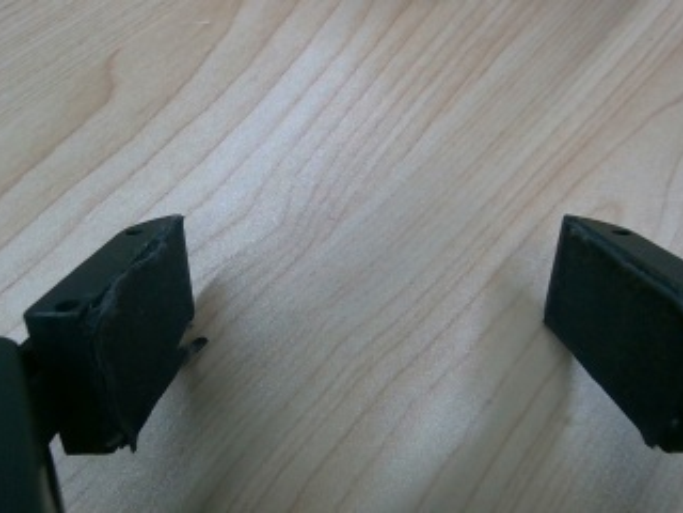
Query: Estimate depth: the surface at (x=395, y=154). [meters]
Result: 0.118 m.
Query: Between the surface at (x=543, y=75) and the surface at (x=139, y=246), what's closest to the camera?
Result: The surface at (x=139, y=246).
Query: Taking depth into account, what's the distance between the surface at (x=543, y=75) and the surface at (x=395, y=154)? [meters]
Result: 0.051 m.
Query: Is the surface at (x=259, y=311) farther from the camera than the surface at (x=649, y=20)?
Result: Nope.
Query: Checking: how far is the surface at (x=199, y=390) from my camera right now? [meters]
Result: 0.094 m.
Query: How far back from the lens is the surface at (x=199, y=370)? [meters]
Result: 0.096 m.
